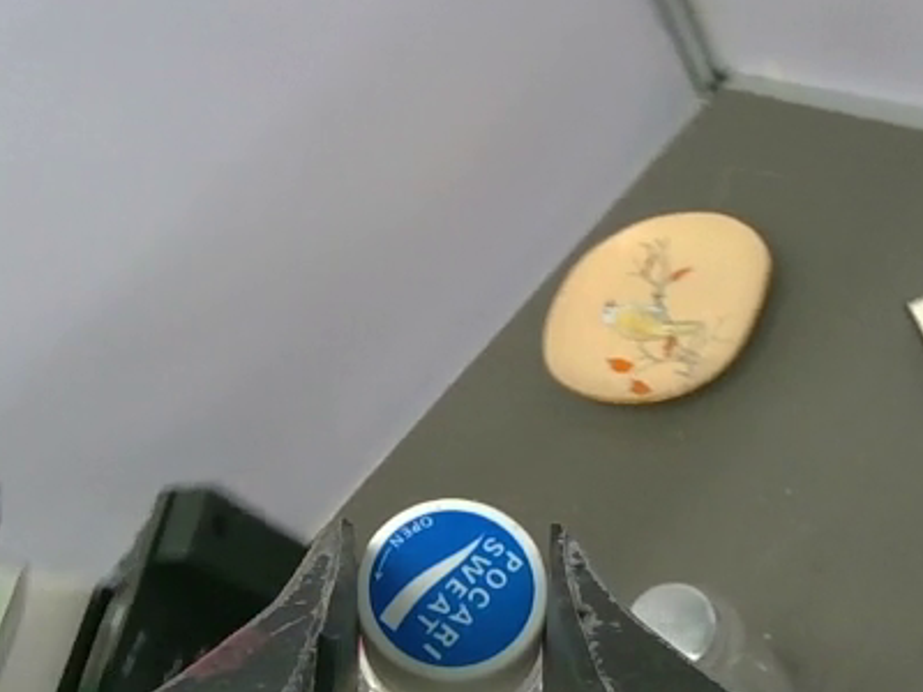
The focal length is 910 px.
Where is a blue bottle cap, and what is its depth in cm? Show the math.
Pixel: (453, 587)
Edges: (453, 499), (453, 679)
Span in the image = 679 − 499 = 180 px
Physical span ≈ 2.7 cm
Depth = focal length × physical span ÷ span in the image = 910 × 2.7 ÷ 180 = 13.7 cm
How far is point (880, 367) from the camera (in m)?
0.650
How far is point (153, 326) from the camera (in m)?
0.742
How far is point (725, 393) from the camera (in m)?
0.708
